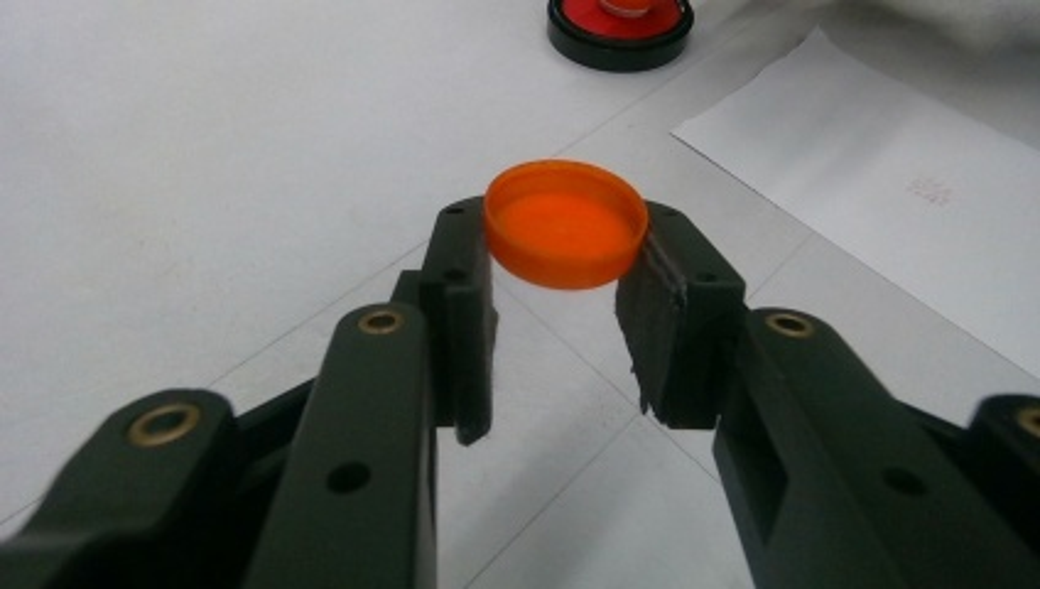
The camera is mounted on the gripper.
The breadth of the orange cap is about 3.1 cm.
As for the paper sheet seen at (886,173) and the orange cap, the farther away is the paper sheet.
